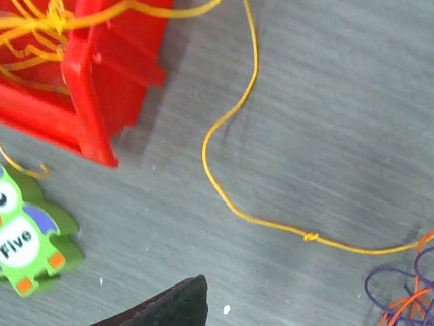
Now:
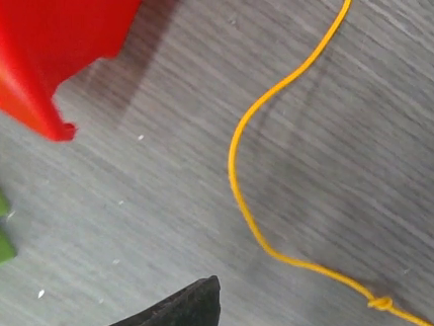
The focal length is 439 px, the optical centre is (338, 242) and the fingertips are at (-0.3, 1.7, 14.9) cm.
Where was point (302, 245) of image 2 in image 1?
[258, 211]
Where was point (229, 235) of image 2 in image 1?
[213, 216]
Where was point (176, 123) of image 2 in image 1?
[173, 155]
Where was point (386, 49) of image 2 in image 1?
[281, 91]
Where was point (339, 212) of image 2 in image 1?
[276, 187]
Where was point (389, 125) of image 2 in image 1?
[293, 130]
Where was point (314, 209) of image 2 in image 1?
[261, 188]
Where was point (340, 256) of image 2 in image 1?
[282, 213]
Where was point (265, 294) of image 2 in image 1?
[241, 249]
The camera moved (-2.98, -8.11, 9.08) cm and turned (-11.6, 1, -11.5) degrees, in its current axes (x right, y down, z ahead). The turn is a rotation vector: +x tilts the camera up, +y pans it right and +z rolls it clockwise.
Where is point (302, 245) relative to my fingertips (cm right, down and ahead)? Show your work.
Same point in image 1: (258, 211)
Lens distortion: small
With the camera's turn undone = (258, 211) rotated by (11.6, -1, 11.5) degrees = (264, 102)
Parallax in y = 102 - 245 = -143 px
Pixels from centre = 102 - 242 = -140 px
Depth = (focal length * move down - pixels from centre * move ahead) / parallax = (439 * (-8.11) - (-140) * 9.08) / (-143) = (-3560.29 - (-1271.2)) / (-143) = -2289.09 / (-143) = 16.0 cm
Right of the camera = (x - centre x) * depth / focal length = (302 - 338) * 16.0 / 439 = -1.3 cm
Down from the camera = (y - centre y) * depth / focal length = (245 - 242) * 16.0 / 439 = 0.1 cm
From the fingertips = (right, down, depth) - fingertips = (-1.3, 0.1, 16.0) - (-0.3, 1.7, 14.9) = (-1.0, -1.6, 1.1) cm
Between the fingers? no
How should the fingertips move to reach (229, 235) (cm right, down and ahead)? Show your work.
Same point in image 1: (213, 216)
Lens distortion: small
With the camera's turn undone = (213, 216) rotated by (11.6, -1, 11.5) degrees = (217, 98)
Parallax in y = 98 - 235 = -137 px
Pixels from centre = 98 - 242 = -144 px
Depth = (focal length * move down - pixels from centre * move ahead) / parallax = (439 * (-8.11) - (-144) * 9.08) / (-137) = (-3560.29 - (-1307.52)) / (-137) = -2252.77 / (-137) = 16.4 cm
Right of the camera = (x - centre x) * depth / focal length = (229 - 338) * 16.4 / 439 = -4.1 cm
Down from the camera = (y - centre y) * depth / focal length = (235 - 242) * 16.4 / 439 = -0.3 cm
From the fingertips = (right, down, depth) - fingertips = (-4.1, -0.3, 16.4) - (-0.3, 1.7, 14.9) = (-3.8, -2.0, 1.5) cm
Between the fingers? no
